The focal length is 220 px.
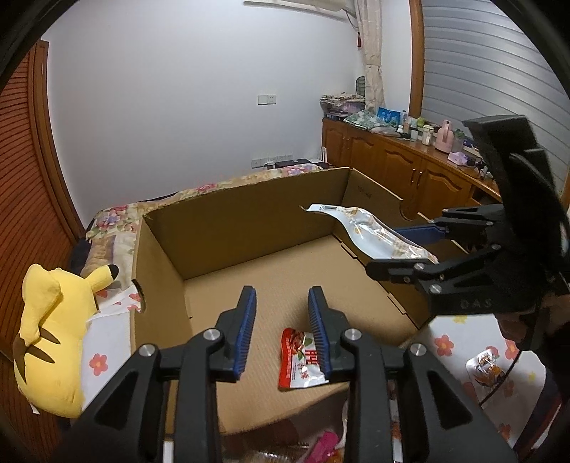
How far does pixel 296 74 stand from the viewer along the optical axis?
5.155 feet

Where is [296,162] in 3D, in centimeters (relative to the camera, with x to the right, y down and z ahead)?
(12.6, -72.3, 206.3)

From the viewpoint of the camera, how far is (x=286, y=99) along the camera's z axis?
1.692 m

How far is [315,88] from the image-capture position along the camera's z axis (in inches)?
67.66

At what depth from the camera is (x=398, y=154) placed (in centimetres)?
129.1

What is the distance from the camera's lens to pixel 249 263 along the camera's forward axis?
32.9 cm

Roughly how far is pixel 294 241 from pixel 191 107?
1.662 metres

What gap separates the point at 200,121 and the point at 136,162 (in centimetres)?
63.3

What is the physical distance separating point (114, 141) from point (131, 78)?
1.760 ft

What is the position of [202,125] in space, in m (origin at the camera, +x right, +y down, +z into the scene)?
(-0.663, -0.909, 1.546)

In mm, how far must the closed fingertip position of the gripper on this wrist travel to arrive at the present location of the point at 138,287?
125

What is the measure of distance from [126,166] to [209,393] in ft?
6.510

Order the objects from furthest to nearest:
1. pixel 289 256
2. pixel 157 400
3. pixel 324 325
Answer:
pixel 289 256 → pixel 324 325 → pixel 157 400

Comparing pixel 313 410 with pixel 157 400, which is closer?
pixel 157 400

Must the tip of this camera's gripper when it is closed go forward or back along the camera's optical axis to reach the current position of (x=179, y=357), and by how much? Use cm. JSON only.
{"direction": "back", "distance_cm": 6.2}

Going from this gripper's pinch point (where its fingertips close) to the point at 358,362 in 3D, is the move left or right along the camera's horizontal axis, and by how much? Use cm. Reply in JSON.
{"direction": "right", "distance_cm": 2.5}

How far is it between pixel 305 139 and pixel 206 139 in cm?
95.6

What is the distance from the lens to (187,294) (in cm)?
28.0

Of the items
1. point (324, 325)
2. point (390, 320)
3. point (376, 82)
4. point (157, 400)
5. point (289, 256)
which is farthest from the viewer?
point (376, 82)

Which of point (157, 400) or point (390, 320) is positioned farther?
point (390, 320)

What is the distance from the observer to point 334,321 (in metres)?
0.088

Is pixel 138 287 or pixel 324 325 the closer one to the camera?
pixel 324 325

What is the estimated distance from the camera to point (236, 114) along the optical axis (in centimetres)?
161.2

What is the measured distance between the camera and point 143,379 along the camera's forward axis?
0.161 ft

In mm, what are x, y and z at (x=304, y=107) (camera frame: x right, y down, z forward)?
(198, -1213, 1801)

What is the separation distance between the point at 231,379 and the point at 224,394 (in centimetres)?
16.7

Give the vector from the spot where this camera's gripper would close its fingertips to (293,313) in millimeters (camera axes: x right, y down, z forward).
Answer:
(13, 61, 132)
